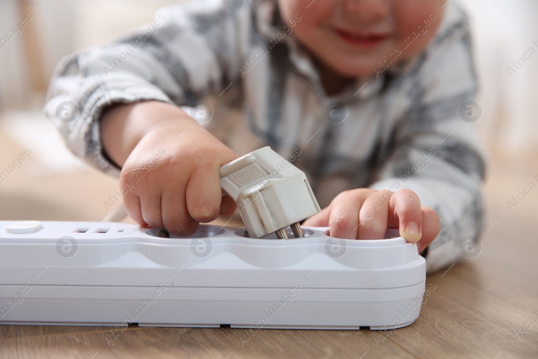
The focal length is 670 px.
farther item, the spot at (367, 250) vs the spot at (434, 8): The spot at (434, 8)
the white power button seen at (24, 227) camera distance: 0.374 m
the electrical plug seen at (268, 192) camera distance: 0.367 m
